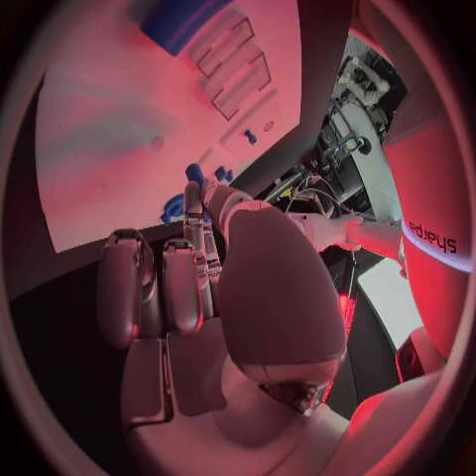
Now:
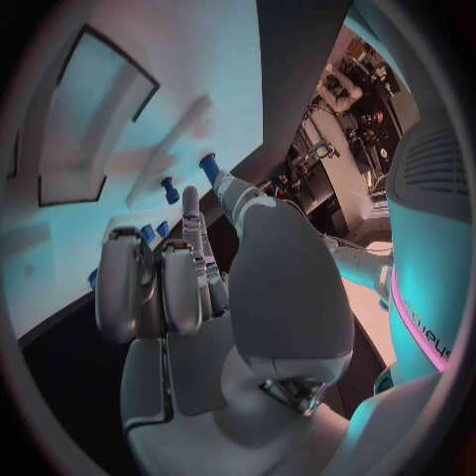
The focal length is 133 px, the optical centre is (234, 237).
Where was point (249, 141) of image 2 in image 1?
[290, 121]
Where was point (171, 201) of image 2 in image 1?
[250, 144]
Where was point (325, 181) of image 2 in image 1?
[355, 175]
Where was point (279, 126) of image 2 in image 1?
[309, 112]
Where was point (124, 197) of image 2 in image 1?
[222, 136]
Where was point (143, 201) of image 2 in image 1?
[229, 145]
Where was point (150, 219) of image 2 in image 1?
[224, 164]
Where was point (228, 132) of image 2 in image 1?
[280, 112]
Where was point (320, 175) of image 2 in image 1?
[350, 168]
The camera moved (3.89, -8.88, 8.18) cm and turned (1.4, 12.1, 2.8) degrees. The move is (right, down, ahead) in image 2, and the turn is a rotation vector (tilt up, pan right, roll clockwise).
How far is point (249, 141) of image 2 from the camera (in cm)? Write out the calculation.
In image 1: (290, 121)
Lens distortion: too large to triangulate
Depth by eye ≈ 18.1 cm
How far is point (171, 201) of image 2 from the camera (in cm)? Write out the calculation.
In image 1: (250, 144)
Lens distortion: too large to triangulate
Depth by eye ≈ 11.8 cm
